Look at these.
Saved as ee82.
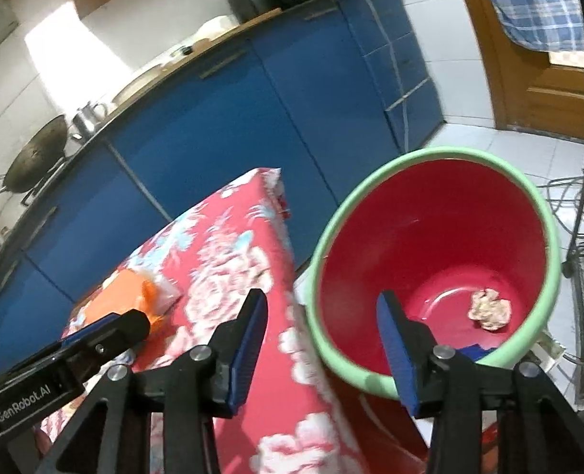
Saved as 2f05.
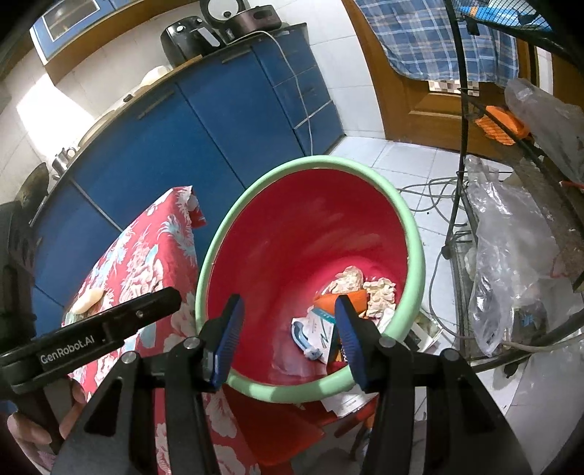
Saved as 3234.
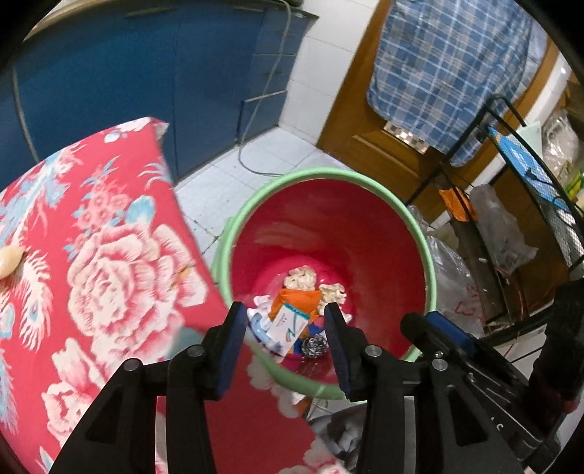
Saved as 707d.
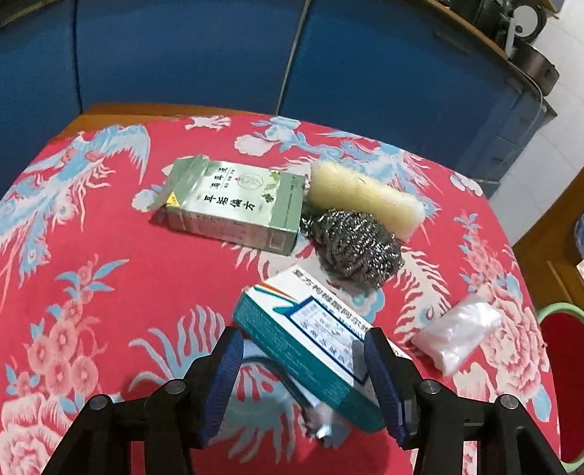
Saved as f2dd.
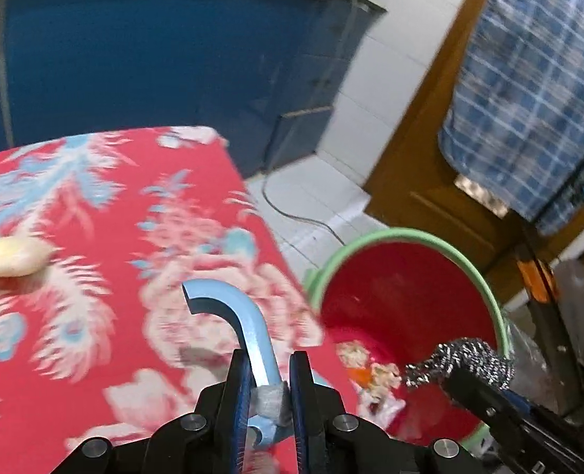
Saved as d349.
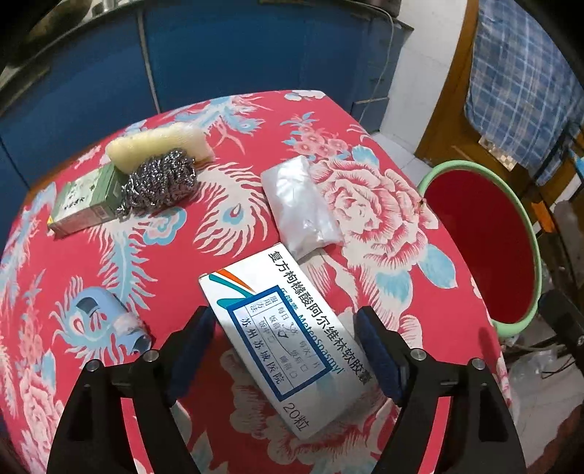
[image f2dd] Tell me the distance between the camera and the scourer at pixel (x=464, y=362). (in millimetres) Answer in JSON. {"result_mm": 169}
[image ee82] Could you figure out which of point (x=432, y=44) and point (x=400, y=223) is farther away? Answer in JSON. {"result": "point (x=432, y=44)"}
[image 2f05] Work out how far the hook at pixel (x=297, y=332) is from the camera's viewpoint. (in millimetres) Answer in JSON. {"result_mm": 370}
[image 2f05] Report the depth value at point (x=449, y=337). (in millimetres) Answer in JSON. {"result_mm": 486}
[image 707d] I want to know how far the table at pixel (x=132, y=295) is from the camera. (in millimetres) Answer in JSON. {"result_mm": 145}
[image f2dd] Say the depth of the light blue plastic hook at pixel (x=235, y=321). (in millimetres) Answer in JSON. {"result_mm": 120}
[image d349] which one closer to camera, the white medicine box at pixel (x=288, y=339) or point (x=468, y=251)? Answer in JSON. {"result": "white medicine box at pixel (x=288, y=339)"}
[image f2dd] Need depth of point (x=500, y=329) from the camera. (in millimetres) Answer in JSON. {"result_mm": 313}
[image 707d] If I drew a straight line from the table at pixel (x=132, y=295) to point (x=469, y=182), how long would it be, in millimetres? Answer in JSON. {"result_mm": 415}
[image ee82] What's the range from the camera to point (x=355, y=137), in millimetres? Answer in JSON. {"result_mm": 1002}
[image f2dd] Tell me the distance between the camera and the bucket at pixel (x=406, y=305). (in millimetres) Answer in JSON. {"result_mm": 438}
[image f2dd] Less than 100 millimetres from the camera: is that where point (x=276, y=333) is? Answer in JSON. {"result": false}
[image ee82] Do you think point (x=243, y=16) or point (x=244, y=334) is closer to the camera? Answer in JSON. {"result": "point (x=244, y=334)"}
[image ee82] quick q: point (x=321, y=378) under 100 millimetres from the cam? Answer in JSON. {"result": false}
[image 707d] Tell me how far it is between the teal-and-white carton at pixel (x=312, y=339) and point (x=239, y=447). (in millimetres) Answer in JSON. {"result_mm": 68}
